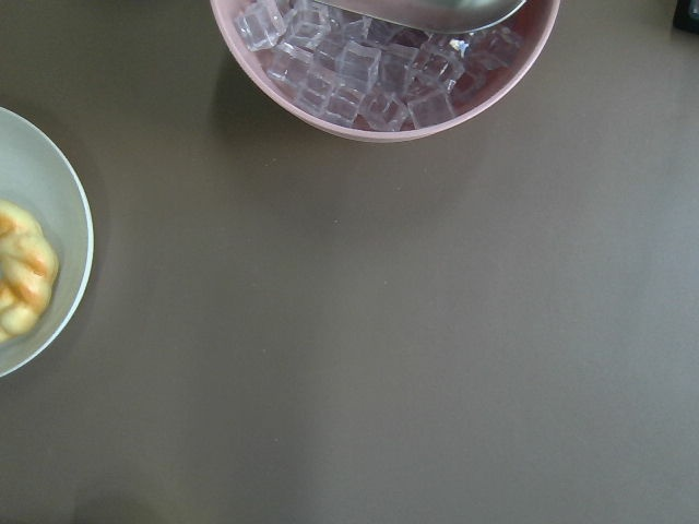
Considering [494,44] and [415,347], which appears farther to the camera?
[415,347]

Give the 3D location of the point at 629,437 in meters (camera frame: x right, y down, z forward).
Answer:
(0.203, 0.129, 0.366)

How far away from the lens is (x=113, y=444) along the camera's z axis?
0.365 m

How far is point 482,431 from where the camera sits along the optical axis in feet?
1.201

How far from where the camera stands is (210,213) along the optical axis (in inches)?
14.61

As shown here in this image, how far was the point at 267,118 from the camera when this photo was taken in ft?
1.225

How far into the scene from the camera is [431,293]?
369mm

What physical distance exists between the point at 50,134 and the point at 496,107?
331 millimetres

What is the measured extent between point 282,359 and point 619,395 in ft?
0.811

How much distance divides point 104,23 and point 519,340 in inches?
15.20

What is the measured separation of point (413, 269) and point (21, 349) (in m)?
0.287

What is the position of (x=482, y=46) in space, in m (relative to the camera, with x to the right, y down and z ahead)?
(0.081, -0.132, 0.311)

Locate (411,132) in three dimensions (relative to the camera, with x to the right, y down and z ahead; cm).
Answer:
(3.3, -7.0, 27.8)

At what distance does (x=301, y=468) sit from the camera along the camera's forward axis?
36.5cm

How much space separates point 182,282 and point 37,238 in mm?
104

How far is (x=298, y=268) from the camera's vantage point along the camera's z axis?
0.370 meters

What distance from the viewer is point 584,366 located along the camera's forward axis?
0.368 metres

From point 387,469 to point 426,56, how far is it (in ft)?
0.931

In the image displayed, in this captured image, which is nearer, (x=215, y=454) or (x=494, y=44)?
(x=494, y=44)

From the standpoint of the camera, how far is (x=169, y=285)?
370 millimetres

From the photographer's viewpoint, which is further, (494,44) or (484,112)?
(484,112)
